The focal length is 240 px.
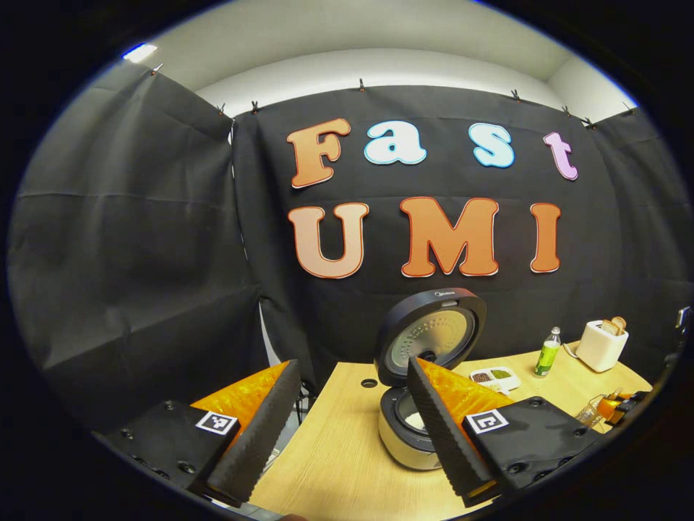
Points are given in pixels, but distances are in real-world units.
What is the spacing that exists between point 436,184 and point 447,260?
312 mm

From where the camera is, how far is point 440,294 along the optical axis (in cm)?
37.0

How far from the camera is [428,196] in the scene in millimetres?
756

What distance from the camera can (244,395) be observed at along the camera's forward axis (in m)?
0.094

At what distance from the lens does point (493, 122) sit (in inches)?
25.47

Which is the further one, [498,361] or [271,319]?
[271,319]

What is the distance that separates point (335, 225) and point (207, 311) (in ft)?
1.914

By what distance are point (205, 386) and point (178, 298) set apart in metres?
0.357

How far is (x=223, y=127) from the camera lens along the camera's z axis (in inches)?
31.86

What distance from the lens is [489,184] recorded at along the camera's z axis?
693 millimetres

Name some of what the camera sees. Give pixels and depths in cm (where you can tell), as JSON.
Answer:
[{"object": "table", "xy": [335, 463]}, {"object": "rice cooker", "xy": [409, 427], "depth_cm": 29.2}]

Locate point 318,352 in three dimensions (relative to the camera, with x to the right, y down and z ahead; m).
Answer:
(-0.141, 0.506, 1.040)

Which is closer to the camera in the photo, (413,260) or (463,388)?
(463,388)

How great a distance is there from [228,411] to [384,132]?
0.968 metres

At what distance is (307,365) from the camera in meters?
1.066

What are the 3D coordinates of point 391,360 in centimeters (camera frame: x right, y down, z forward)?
(8.6, 22.1, 40.5)

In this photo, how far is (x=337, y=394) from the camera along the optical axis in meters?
0.635

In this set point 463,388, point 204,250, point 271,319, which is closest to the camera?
point 463,388
